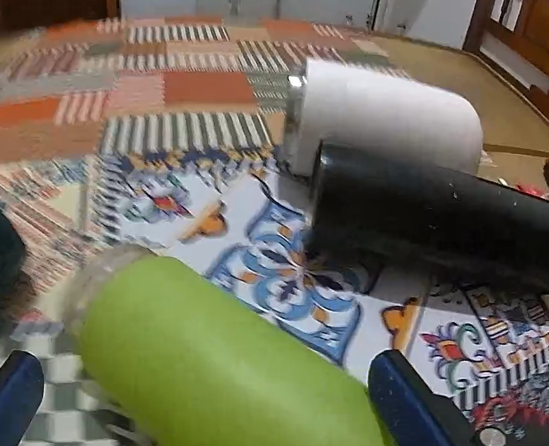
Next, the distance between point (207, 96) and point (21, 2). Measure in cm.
227.3
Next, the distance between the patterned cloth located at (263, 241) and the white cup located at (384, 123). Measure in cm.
10.6
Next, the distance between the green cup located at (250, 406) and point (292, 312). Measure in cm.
10.1
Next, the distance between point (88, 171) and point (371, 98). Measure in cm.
20.5
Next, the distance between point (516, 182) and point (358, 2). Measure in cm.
171.8
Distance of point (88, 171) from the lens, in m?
0.265
